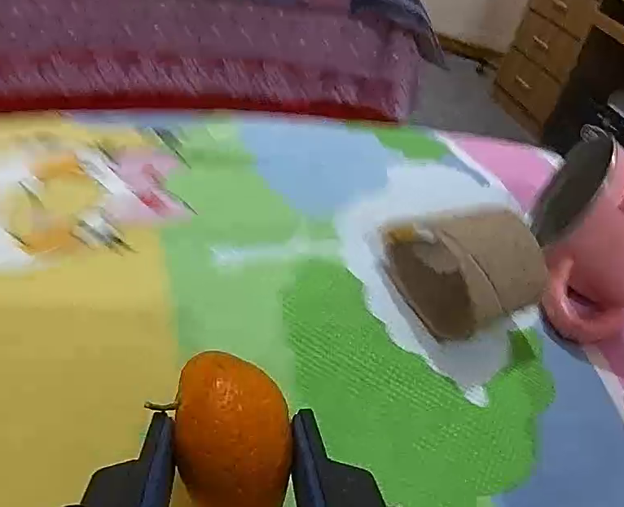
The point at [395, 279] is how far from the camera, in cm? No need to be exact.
21 centimetres

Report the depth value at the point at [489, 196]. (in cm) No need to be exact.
28 centimetres

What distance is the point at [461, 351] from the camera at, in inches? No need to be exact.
8 inches

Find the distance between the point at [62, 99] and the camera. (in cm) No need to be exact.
79 centimetres

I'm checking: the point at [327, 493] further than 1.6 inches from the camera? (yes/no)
yes

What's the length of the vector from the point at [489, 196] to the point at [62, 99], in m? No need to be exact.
0.78 metres

